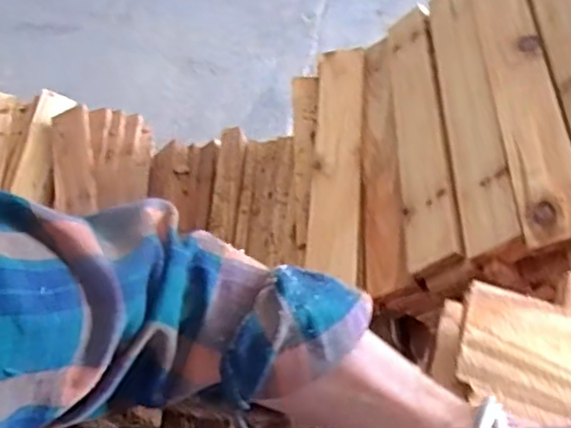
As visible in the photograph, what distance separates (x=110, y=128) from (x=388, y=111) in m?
0.526

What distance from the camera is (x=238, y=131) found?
1.215 meters

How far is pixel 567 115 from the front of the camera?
0.760 metres

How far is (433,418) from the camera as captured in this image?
314 millimetres

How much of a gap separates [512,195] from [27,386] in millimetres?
617

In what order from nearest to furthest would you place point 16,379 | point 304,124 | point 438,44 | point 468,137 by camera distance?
point 16,379 < point 468,137 < point 438,44 < point 304,124

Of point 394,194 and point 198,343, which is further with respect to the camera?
point 394,194

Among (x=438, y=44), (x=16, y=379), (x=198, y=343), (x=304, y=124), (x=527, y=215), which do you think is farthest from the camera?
(x=304, y=124)

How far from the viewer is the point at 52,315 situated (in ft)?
0.866

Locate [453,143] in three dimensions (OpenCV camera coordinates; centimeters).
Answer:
(22.1, -9.3, 87.5)

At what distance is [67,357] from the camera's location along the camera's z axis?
0.277 m

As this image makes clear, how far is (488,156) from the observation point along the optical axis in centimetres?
81.4

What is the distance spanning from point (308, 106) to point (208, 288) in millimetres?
817

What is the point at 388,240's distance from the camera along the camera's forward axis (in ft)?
2.935

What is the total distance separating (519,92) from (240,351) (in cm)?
63.8

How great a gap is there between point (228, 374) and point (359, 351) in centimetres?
6.6

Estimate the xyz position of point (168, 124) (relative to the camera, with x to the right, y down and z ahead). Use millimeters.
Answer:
(-390, -299, 2145)

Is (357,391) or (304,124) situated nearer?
(357,391)

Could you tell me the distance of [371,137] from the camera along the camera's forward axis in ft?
3.266

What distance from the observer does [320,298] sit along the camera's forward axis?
0.327 metres

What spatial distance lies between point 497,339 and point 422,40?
27.30 inches

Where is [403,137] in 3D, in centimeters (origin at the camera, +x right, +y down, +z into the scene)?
(16.9, -11.1, 94.8)

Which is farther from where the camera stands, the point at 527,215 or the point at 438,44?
the point at 438,44
